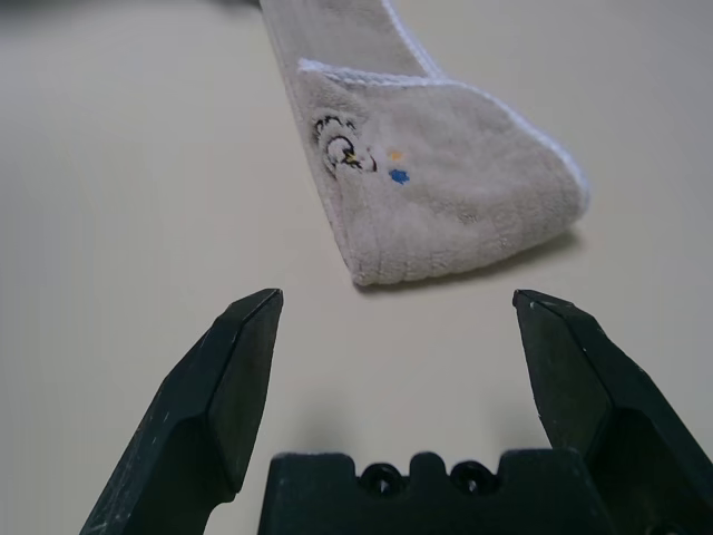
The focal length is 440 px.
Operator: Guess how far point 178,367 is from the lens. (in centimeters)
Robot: approx. 8.5 cm
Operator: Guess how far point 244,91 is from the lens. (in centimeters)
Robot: approx. 28.8 cm
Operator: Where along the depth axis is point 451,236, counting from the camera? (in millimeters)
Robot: approx. 222 mm
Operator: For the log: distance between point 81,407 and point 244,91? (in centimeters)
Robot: approx. 21.4 cm
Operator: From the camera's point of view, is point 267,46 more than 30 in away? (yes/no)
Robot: no
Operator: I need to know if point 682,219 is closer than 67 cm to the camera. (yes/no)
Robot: yes
